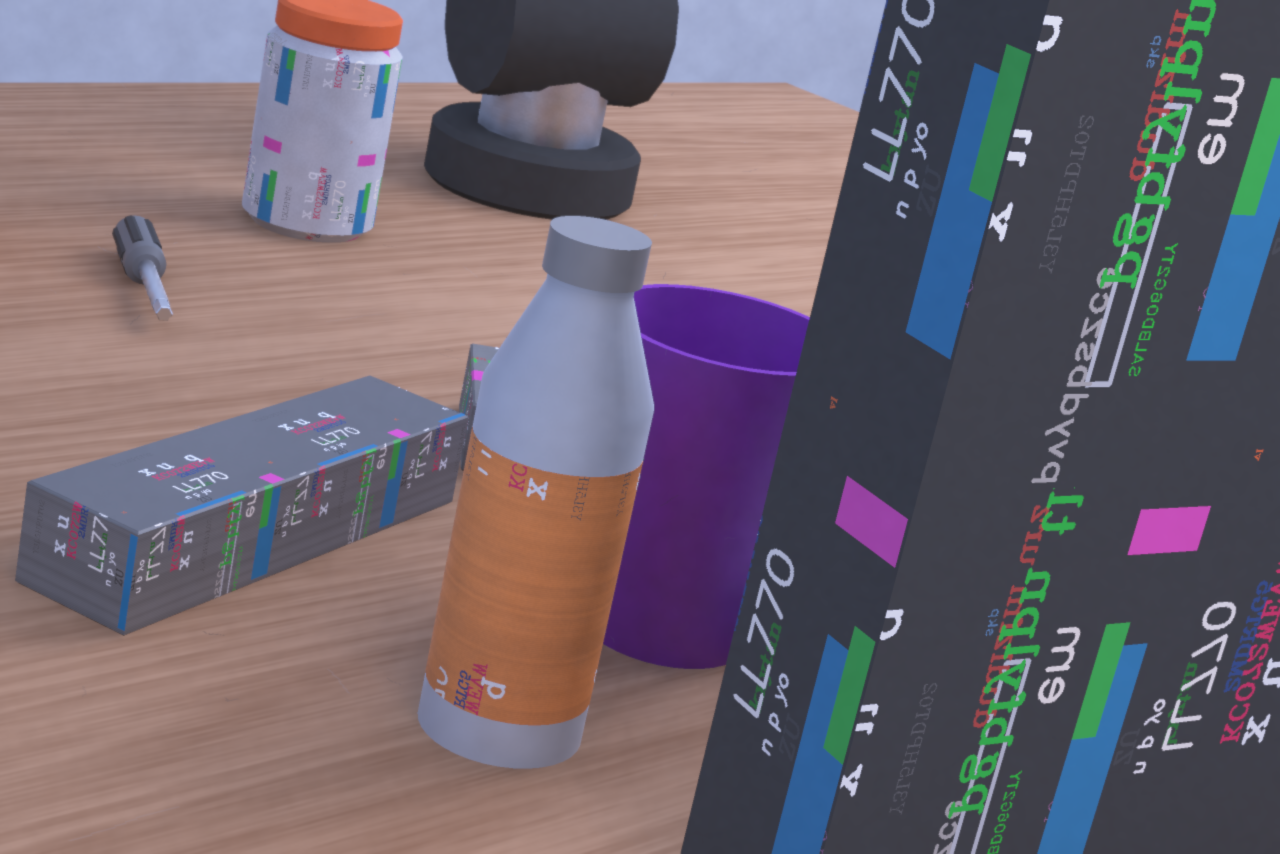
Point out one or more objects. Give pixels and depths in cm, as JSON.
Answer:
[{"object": "cup", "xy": [701, 468], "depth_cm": 75.8}, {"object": "box", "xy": [235, 501], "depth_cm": 76.0}]

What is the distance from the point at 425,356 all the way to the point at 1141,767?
480 millimetres

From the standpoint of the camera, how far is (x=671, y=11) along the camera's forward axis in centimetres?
128.6

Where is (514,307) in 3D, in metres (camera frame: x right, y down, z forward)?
(-0.061, -0.058, 1.128)

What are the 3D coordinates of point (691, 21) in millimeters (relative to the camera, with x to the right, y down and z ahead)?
(77, -604, 3468)

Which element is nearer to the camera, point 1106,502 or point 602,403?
point 1106,502

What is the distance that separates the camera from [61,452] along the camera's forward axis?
856 millimetres

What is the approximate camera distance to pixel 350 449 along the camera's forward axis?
0.818 m

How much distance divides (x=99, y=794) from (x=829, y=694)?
0.210m

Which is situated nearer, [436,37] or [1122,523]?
[1122,523]

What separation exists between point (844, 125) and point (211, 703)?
1.061 metres

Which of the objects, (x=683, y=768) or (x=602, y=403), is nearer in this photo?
(x=602, y=403)

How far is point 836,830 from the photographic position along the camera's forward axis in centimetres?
58.1

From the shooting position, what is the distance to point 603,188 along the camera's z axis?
1.293 m

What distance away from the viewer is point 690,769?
728mm

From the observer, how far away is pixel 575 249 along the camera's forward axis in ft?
2.169

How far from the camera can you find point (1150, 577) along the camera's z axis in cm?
60.4

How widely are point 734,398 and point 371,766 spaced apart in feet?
0.542
